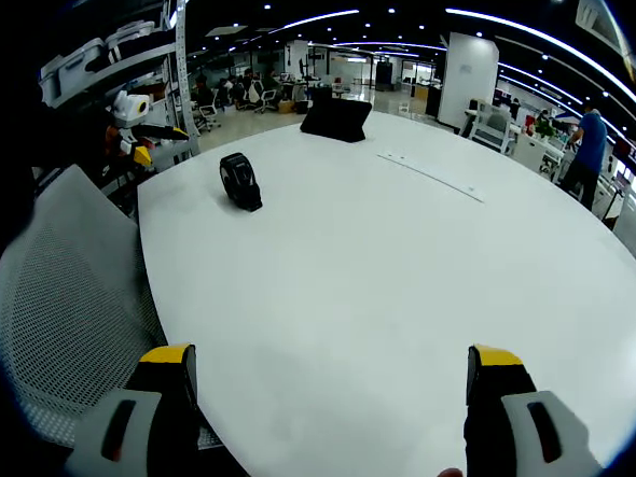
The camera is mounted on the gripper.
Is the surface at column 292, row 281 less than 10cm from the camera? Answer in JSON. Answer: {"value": false}
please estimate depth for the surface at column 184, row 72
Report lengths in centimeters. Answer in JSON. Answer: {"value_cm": 74.2}
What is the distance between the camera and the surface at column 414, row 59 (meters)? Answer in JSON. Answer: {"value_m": 4.449}
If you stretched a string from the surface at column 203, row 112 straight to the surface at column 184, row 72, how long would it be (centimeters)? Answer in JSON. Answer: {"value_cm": 368.4}
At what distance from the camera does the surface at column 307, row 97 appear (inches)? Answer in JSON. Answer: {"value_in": 176.6}
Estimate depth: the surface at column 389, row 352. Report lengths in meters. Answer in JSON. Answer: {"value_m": 0.199}
